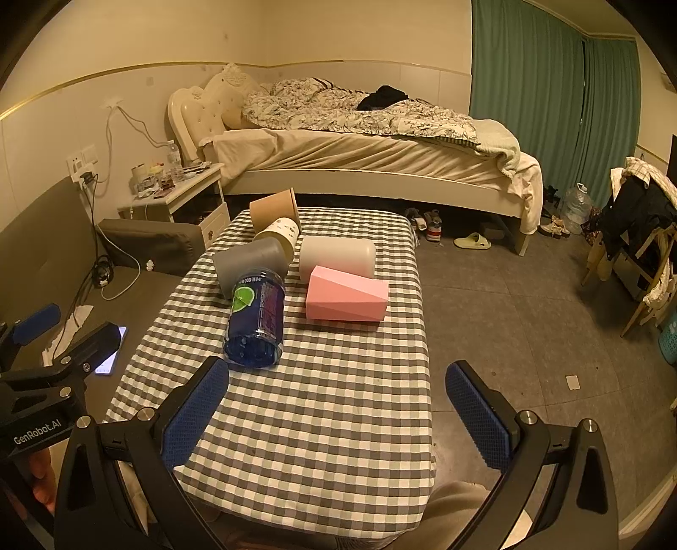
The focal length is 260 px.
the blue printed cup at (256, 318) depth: 10 inches
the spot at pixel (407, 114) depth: 53 inches
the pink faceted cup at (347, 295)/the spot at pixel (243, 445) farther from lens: The pink faceted cup at (347, 295)
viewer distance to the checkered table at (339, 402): 10 inches
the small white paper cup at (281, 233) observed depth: 15 inches
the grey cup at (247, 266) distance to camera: 13 inches
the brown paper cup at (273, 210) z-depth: 18 inches
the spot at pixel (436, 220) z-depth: 54 inches
